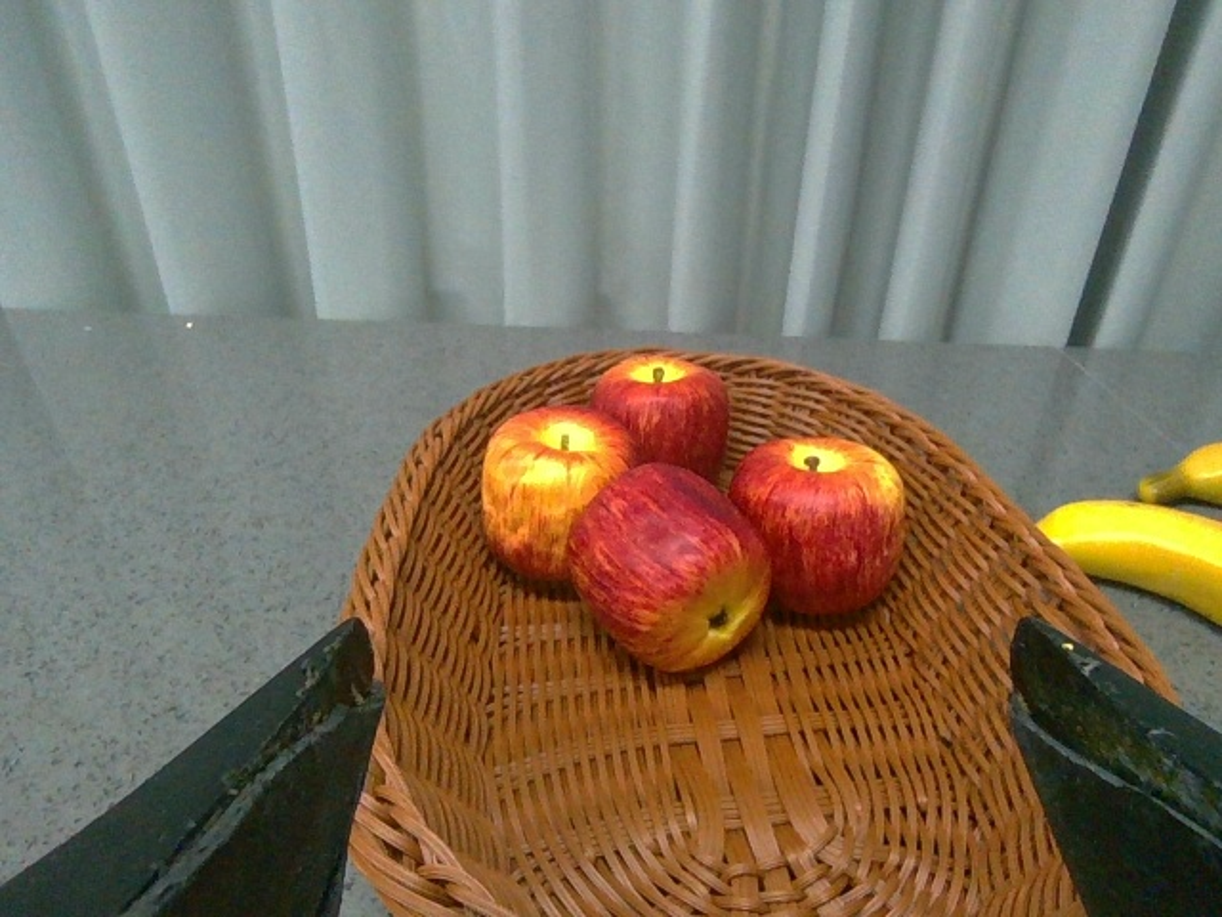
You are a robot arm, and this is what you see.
Would moving the banana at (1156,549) rightward in the camera view bring it horizontally closer to the apple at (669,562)?
A: yes
B: no

B

Which way should the wrist camera pan, left or right, to push the wicker basket at (833,772) out of the image soonest?
A: right
B: left

B

If things can only be pushed leftward in the camera's view, which of the apple or the banana should be pushed to widen the gap between them?
A: the banana
B: the apple

B

